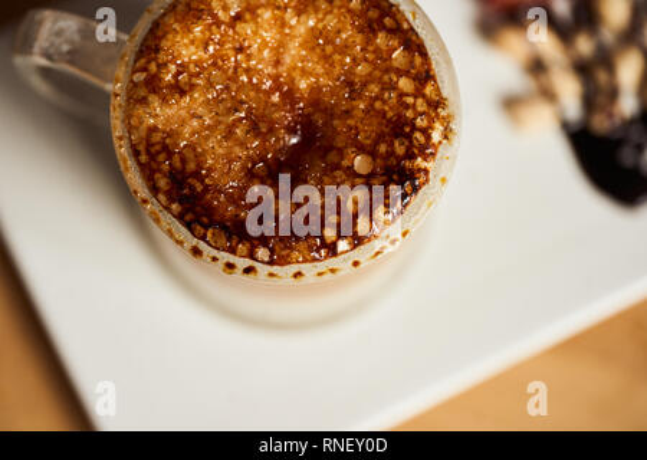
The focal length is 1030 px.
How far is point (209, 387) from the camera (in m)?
0.270
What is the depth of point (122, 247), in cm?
27.1
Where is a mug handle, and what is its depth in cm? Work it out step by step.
Position in the image: (65, 53)
Endpoints: (15, 42), (117, 63)
Size in the image = sqrt((117 - 15)^2 + (63 - 42)^2) = 104 px
Actual size ≈ 2.5 cm
Depth = focal length * actual size / size in the image = 1030 * 2.5 / 104 = 24.8 cm
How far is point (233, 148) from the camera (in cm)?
22.3
